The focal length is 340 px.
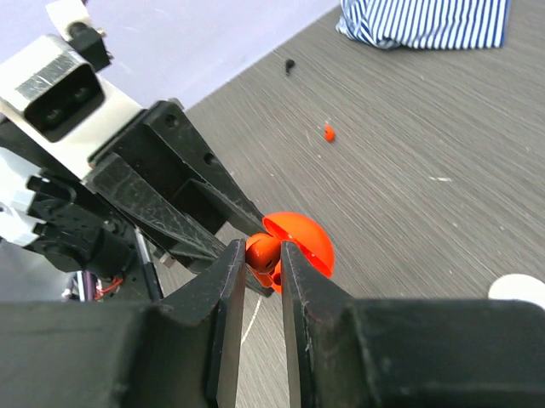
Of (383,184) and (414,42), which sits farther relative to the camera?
(414,42)

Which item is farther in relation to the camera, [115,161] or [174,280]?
[174,280]

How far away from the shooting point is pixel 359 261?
1.235 ft

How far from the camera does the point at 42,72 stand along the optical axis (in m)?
0.155

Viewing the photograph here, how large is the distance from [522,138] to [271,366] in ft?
1.243

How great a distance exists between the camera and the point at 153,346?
0.043m

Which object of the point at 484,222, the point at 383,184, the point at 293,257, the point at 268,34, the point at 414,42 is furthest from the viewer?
the point at 268,34

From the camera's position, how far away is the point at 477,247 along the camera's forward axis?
0.337 m

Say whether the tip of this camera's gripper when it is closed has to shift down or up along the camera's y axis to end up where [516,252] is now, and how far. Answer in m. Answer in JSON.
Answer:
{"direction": "down", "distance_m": 0.026}

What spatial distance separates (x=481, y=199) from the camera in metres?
0.360

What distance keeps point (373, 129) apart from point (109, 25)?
0.455 metres

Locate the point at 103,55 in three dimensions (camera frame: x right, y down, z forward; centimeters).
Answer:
(-8.7, -8.1, 17.5)

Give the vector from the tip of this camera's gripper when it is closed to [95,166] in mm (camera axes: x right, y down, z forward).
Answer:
(-97, -42, 42)

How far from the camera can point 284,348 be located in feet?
1.178

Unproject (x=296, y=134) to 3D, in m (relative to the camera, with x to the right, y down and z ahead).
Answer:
(0.044, -0.112, 0.512)

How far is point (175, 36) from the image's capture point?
597mm

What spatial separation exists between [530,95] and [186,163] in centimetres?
42.9

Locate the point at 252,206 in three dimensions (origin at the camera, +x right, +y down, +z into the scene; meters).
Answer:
(-0.009, -0.001, 0.204)

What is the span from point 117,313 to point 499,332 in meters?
0.038

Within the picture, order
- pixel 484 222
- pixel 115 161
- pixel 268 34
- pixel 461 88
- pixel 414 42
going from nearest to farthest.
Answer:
pixel 115 161 → pixel 484 222 → pixel 461 88 → pixel 414 42 → pixel 268 34

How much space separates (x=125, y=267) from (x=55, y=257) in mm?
103

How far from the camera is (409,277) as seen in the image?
348 mm

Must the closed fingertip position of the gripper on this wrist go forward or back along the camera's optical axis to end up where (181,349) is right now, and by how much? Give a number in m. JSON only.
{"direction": "back", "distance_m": 0.101}

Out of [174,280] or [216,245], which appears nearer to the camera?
[216,245]

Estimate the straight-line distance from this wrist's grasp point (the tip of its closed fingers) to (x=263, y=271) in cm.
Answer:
3.0

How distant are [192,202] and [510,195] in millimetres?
331

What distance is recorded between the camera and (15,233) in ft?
1.174
